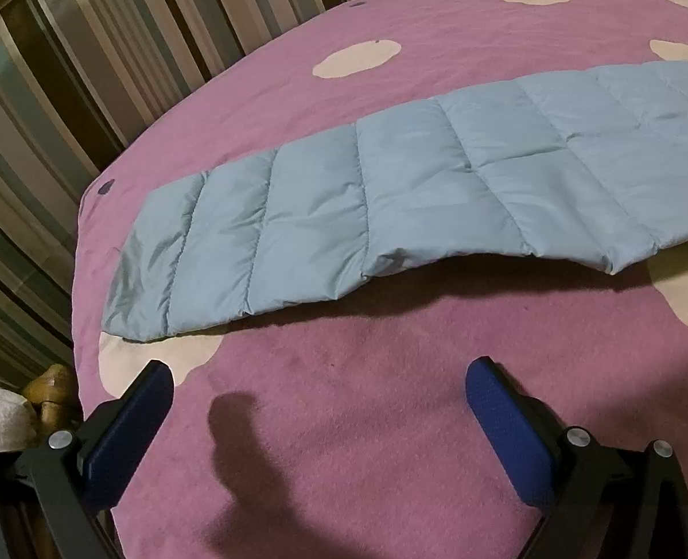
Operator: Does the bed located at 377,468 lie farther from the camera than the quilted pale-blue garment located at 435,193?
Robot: nope
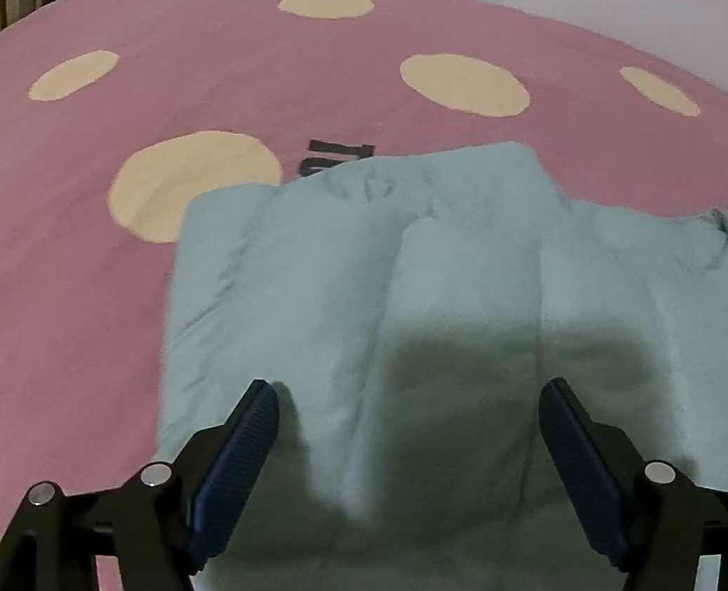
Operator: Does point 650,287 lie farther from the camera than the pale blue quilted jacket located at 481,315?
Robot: yep
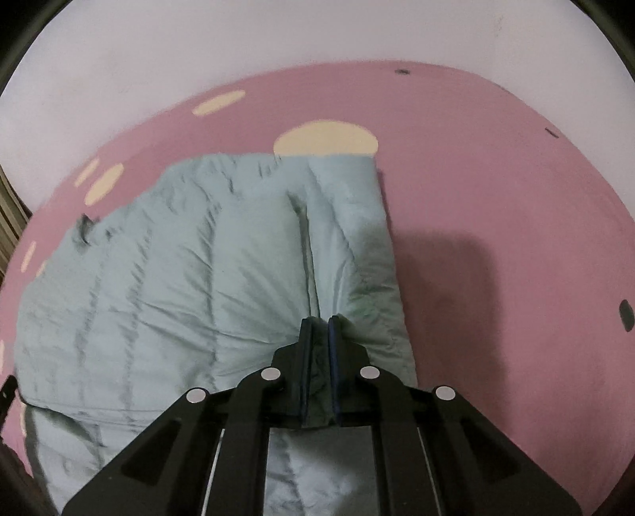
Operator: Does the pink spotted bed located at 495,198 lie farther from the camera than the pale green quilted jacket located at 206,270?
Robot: yep
